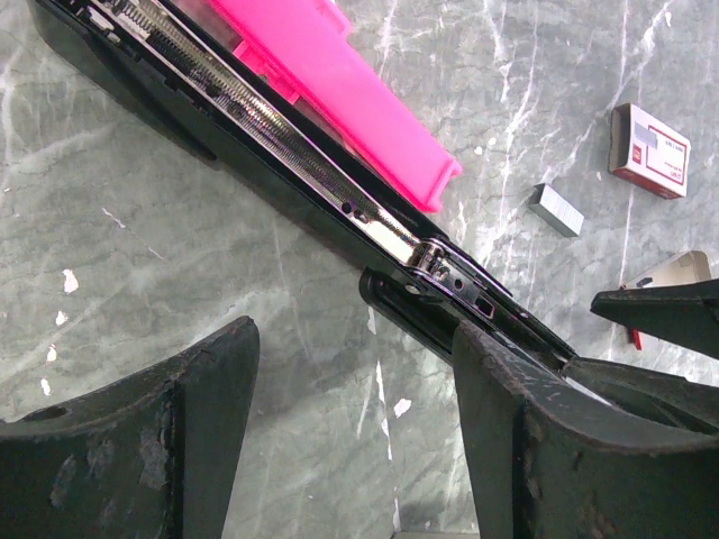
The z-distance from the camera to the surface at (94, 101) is 14.8 centimetres.
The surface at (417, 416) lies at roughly 20.4 centimetres from the camera.
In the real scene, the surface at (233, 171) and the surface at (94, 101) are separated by 4.5 centimetres, point to point.
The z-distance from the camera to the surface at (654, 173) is 28.2 centimetres.
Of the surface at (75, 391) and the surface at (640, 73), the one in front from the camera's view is the surface at (75, 391).
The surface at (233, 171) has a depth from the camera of 16.7 centimetres.
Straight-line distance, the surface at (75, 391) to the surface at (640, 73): 34.2 centimetres.
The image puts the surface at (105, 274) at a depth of 14.8 centimetres.
